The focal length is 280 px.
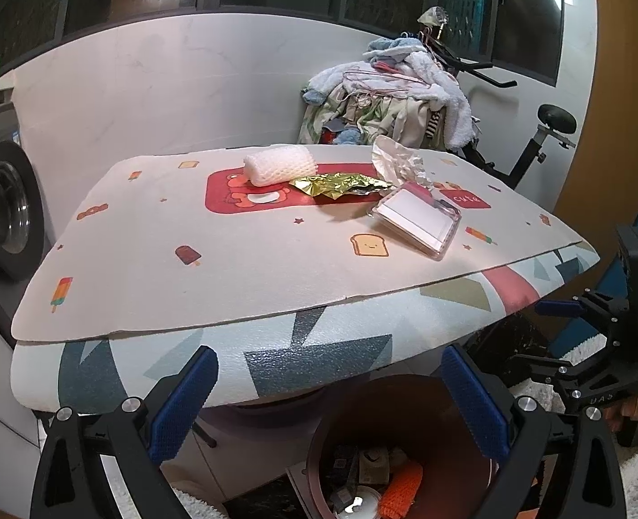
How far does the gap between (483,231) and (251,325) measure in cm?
35.8

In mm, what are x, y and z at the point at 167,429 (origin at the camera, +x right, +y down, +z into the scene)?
(-47, 51, 63)

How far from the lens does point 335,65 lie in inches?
46.19

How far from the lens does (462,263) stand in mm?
301

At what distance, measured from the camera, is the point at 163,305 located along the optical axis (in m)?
0.22

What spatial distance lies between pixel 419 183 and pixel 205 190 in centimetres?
35.0

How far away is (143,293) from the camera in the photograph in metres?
0.22

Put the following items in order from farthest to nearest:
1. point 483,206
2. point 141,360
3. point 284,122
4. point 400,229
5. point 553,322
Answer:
1. point 284,122
2. point 553,322
3. point 483,206
4. point 400,229
5. point 141,360

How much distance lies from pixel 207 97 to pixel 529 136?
1.60 metres

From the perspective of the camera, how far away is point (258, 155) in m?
0.39

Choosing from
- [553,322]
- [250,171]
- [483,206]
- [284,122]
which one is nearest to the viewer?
[250,171]

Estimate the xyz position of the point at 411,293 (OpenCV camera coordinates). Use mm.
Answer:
(89, 32, 258)

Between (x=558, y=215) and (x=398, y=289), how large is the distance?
888 millimetres

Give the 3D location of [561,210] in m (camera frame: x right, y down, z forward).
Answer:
(0.826, -0.176, 0.668)

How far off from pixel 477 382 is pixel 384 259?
22.1 centimetres

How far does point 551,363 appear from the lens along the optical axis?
0.14 meters

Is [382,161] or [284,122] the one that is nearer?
[382,161]

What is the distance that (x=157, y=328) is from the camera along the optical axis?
0.645ft

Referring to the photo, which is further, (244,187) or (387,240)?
(244,187)

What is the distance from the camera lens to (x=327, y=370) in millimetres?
196

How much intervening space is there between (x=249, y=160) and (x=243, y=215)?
9.9 centimetres

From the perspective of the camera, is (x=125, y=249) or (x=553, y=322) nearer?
(x=125, y=249)

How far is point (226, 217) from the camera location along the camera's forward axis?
13.28 inches
